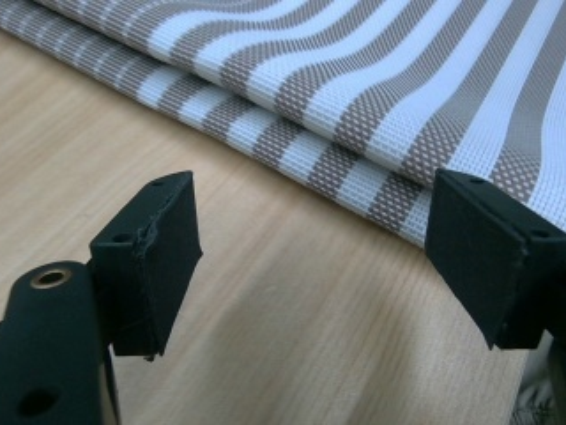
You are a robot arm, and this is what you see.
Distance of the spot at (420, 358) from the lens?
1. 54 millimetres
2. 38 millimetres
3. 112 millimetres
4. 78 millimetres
3
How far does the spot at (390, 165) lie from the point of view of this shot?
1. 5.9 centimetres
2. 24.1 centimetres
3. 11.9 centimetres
3
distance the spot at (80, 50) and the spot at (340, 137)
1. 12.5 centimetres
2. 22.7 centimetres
1
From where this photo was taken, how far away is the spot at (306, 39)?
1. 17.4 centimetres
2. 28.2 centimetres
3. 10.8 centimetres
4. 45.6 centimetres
1
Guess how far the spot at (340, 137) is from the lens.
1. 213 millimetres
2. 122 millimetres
2
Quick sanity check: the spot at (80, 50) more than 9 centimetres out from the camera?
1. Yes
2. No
1
